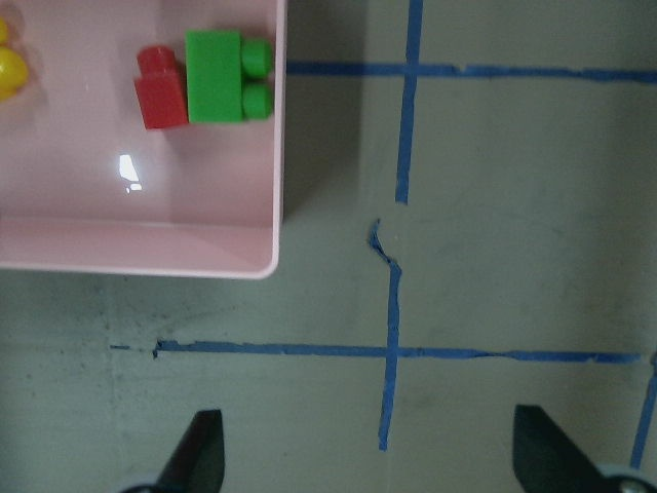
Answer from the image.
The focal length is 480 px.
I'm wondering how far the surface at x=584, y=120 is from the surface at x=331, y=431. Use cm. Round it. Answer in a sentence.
Measured point to point, the surface at x=331, y=431 and the surface at x=584, y=120 are 34 cm apart.
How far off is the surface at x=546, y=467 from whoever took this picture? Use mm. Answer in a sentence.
The estimated depth of the surface at x=546, y=467 from the camera is 123 mm.
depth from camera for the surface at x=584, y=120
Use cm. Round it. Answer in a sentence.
In this image, the depth of the surface at x=584, y=120 is roughly 37 cm.
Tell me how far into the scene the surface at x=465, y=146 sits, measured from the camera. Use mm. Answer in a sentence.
The surface at x=465, y=146 sits 379 mm from the camera.
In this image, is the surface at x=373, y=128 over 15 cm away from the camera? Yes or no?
yes
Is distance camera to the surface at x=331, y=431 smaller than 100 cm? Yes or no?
yes
